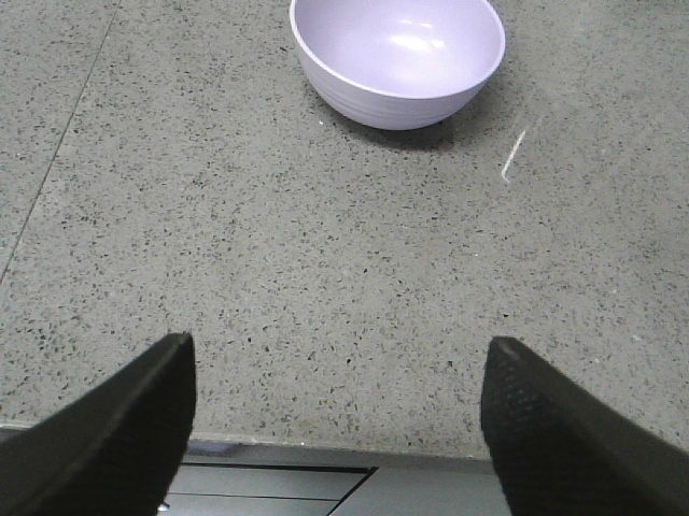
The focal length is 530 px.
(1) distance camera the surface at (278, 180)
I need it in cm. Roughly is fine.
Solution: approximately 33 cm
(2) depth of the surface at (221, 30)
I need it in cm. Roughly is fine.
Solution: approximately 40 cm
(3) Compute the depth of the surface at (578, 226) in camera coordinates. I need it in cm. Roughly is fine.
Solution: approximately 34 cm
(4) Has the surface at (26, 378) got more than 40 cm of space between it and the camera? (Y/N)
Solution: N
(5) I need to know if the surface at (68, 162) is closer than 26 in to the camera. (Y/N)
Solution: Y
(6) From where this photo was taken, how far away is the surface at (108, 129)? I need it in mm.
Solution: approximately 338 mm
